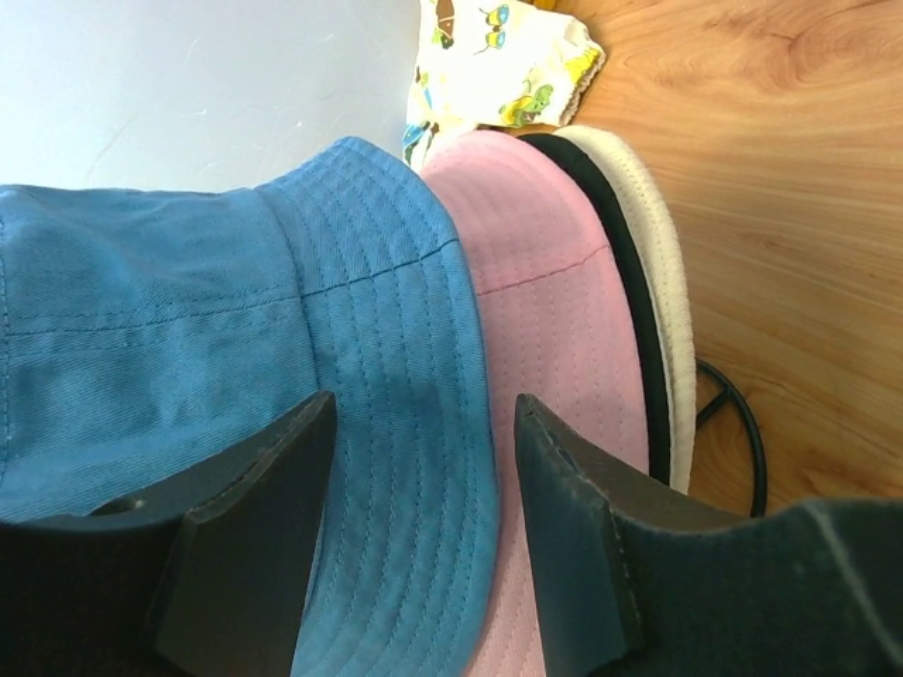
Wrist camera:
1. If a robot mixed up left and right and fetched what it thought was the right one of the blue hat at (x=171, y=320) and the pink hat at (x=543, y=271) in this image, which would it bring, the pink hat at (x=543, y=271) or the blue hat at (x=171, y=320)?
the blue hat
2. For an observer opposite the camera and looking at it, does the pink hat at (x=543, y=271) appear to the right of the blue hat at (x=171, y=320)?
no
